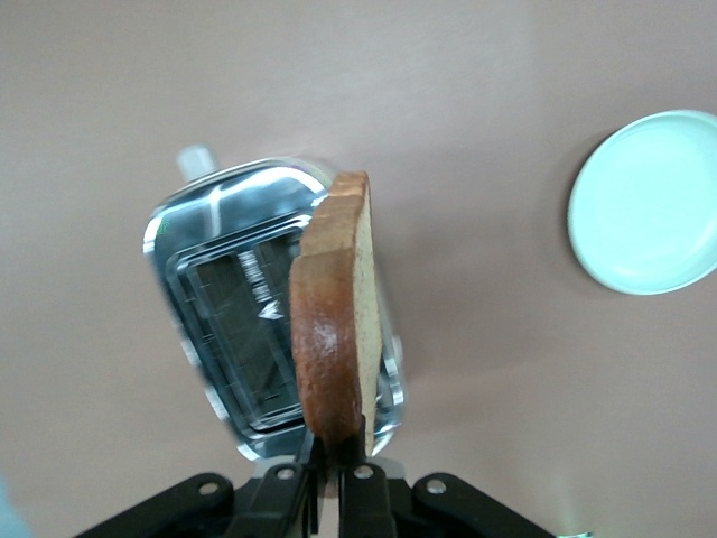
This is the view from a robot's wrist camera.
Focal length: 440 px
<question>Now determine: the spot at pixel 624,456 or the spot at pixel 648,184, which is farther from the camera? Tell me briefly.</question>
<answer>That's the spot at pixel 624,456.</answer>
<question>Is it the spot at pixel 468,76 or the spot at pixel 389,506 that's farther from the camera? Tell me briefly.</question>
<answer>Probably the spot at pixel 468,76.</answer>
<question>In this picture, how far from the camera is the spot at pixel 404,434? Tell me briefly.</question>
<answer>Estimated at 0.573 m.</answer>
<question>Find the distance between the spot at pixel 225,72 and the camera. Tell me briefly.</question>
<answer>About 0.459 m.</answer>
<question>Find the distance between the spot at pixel 361,89 and the camera. Tell me briefly.</question>
<answer>Close to 0.463 m.</answer>
<question>Please give distance of the spot at pixel 648,184 from the spot at pixel 468,76. Tell me briefly.</question>
<answer>Estimated: 0.235 m.</answer>
<question>Distance, the spot at pixel 225,72 to the spot at pixel 404,434? Tell me briefly.</question>
<answer>They're about 0.485 m apart.</answer>
